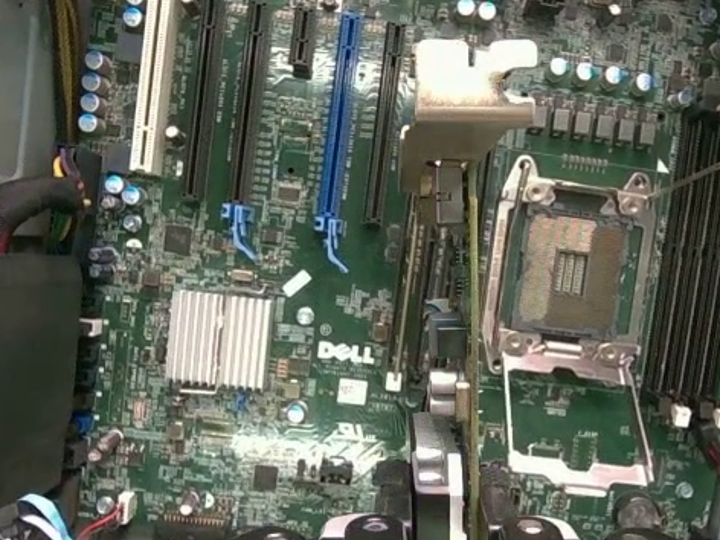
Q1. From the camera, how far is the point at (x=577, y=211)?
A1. Approximately 28 cm.

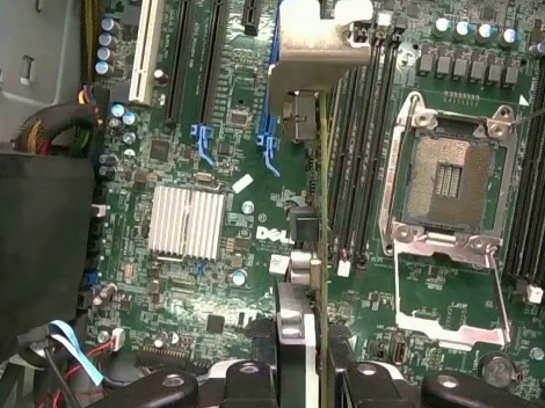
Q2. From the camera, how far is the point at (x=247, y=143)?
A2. Approximately 29 cm.

